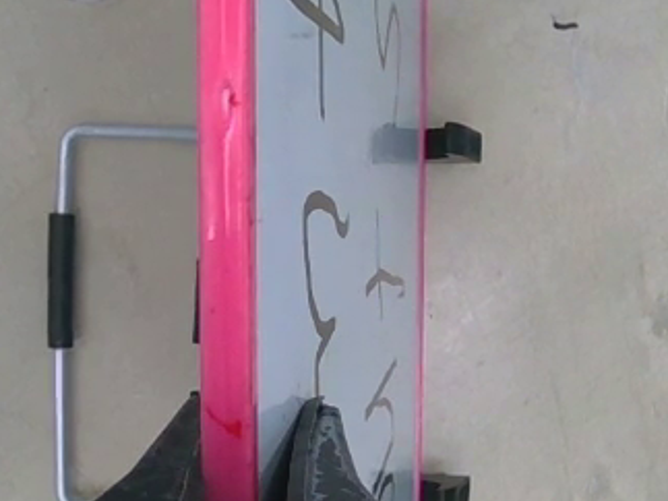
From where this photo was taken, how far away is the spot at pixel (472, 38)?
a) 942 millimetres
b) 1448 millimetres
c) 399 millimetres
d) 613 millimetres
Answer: c
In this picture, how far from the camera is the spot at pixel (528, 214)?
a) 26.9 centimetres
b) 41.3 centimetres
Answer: b
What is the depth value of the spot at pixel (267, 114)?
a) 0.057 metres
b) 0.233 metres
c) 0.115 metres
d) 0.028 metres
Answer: c
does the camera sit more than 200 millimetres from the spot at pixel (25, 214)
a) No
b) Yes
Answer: b
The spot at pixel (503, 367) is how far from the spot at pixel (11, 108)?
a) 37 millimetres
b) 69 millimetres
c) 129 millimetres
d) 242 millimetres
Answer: d
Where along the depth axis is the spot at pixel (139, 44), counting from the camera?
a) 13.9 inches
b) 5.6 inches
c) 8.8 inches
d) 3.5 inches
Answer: a
